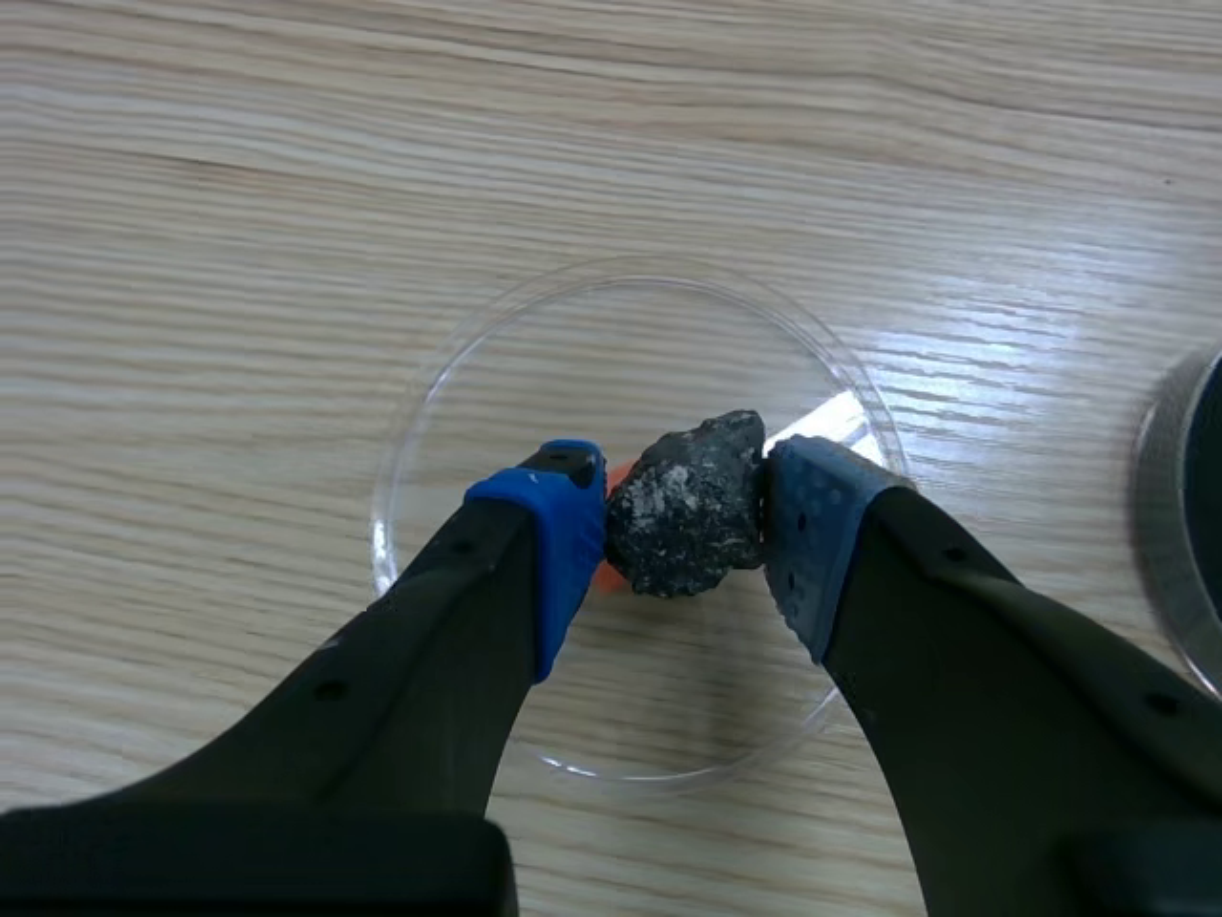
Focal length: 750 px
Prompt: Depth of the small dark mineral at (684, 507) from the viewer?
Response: ~13.3 cm

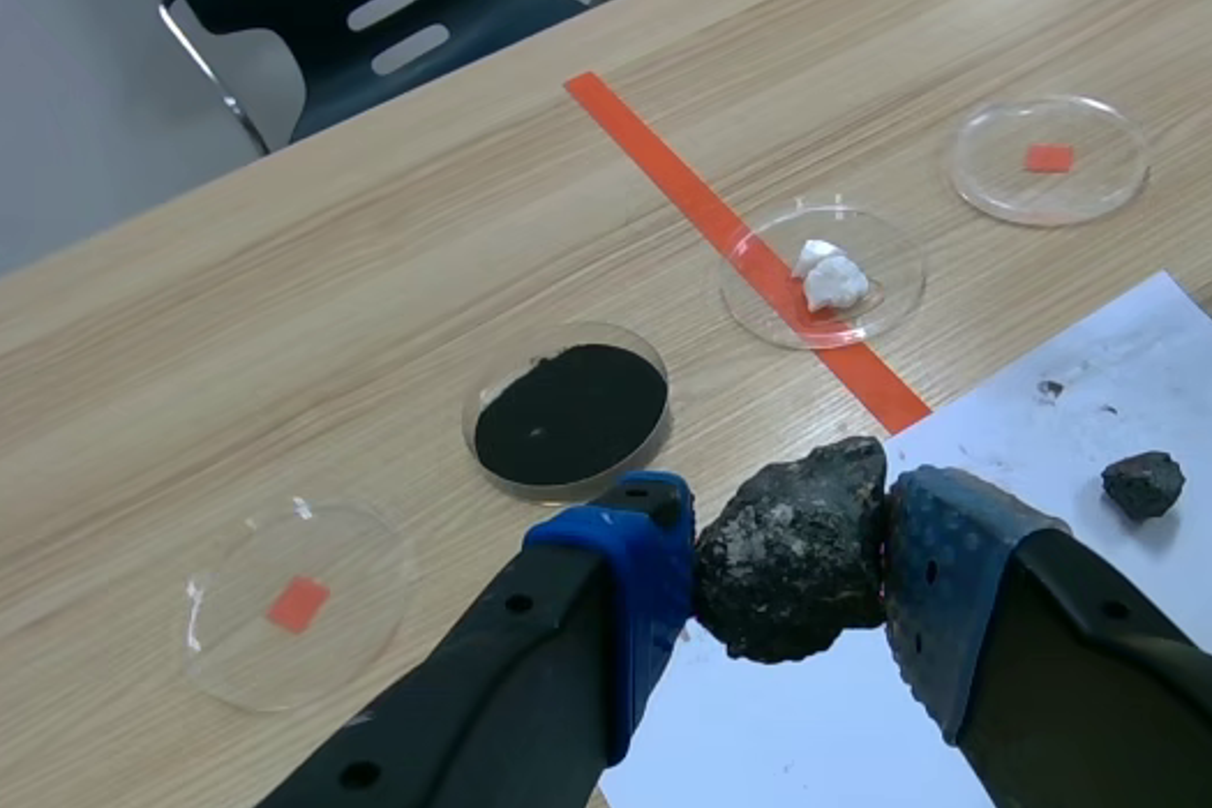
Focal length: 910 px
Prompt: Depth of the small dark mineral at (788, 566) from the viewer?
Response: ~13.1 cm

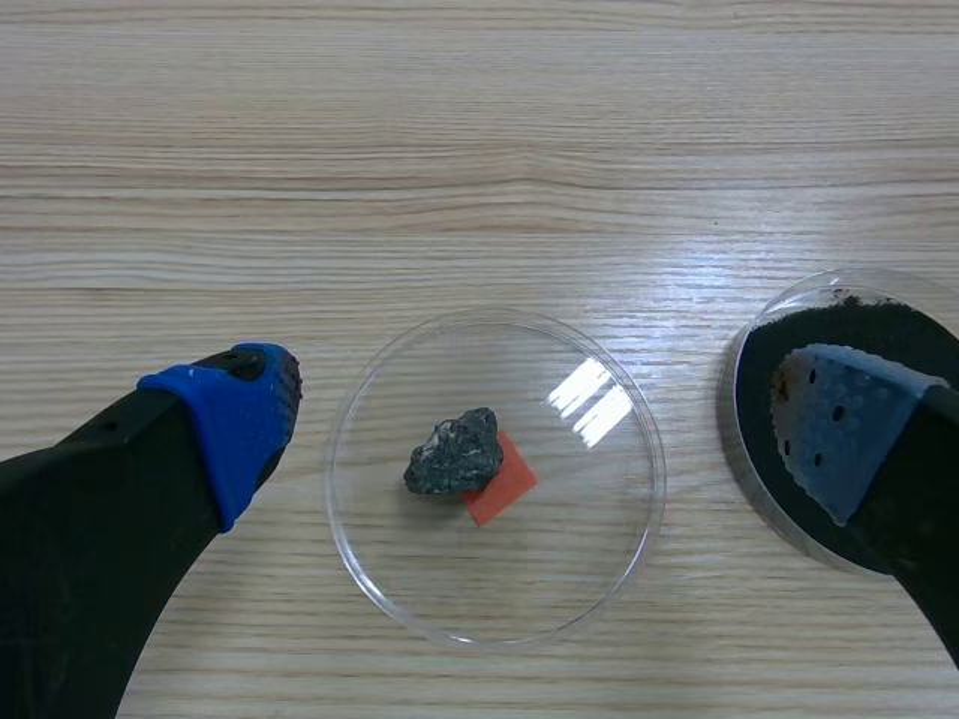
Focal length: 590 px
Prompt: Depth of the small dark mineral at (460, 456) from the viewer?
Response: ~15.3 cm

